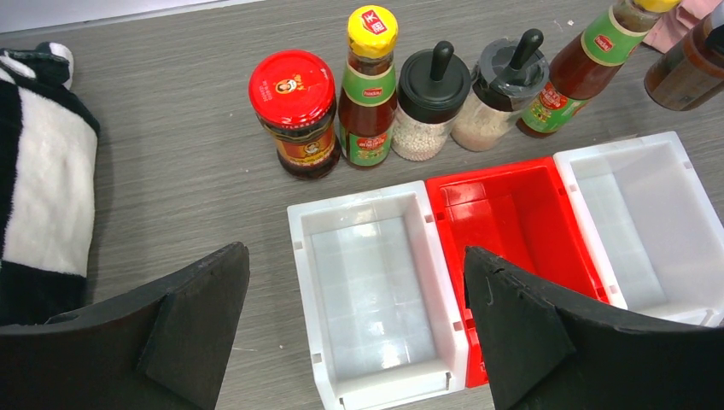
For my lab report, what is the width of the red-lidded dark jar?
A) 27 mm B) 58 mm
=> B) 58 mm
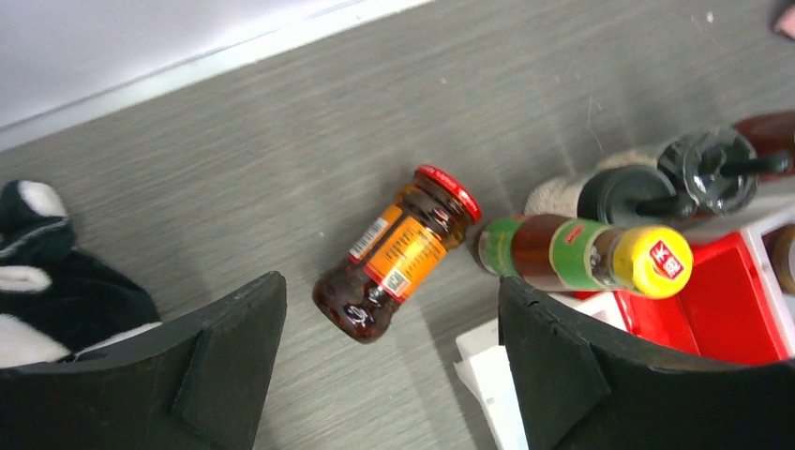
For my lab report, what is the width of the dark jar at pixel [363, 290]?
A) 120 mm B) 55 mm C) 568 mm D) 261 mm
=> B) 55 mm
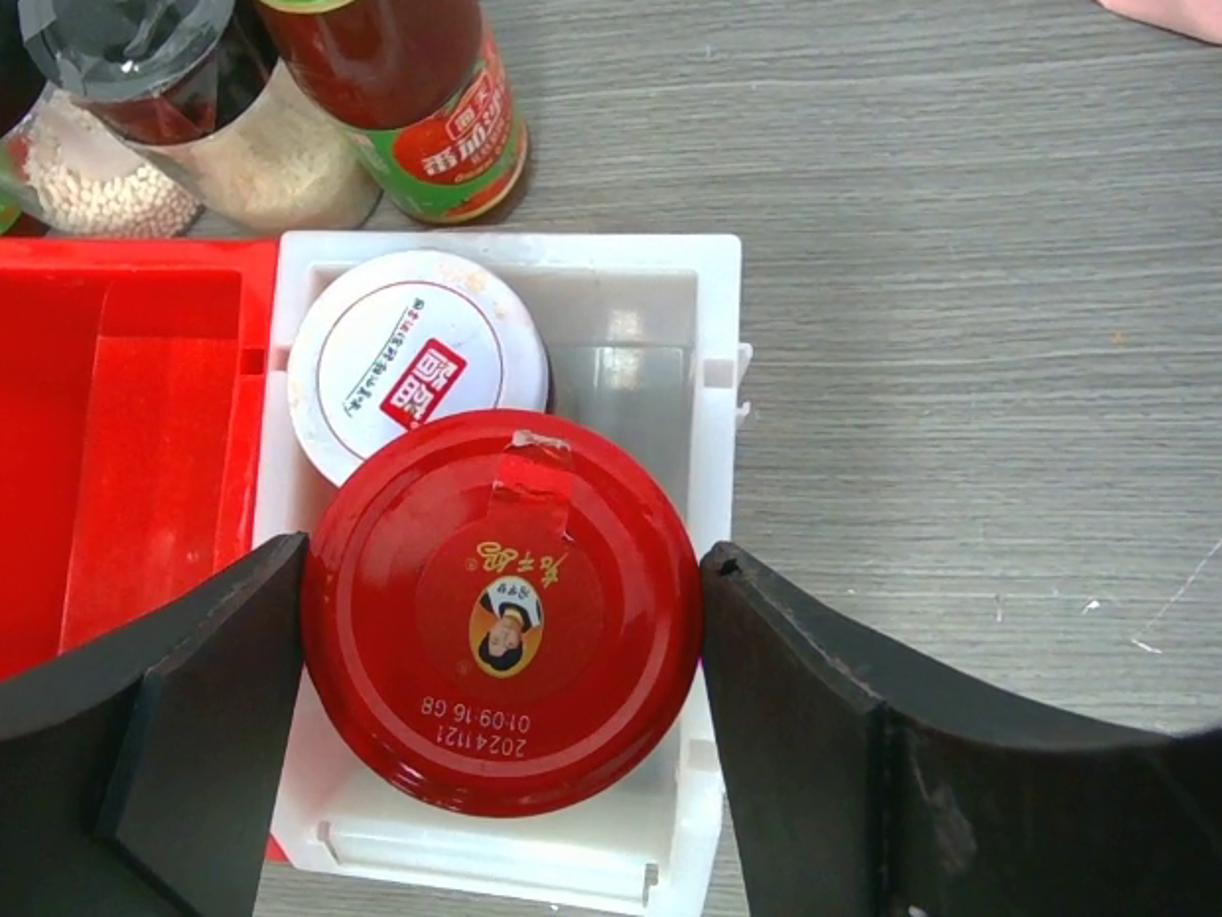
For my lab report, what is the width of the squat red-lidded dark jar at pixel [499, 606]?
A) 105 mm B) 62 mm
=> B) 62 mm
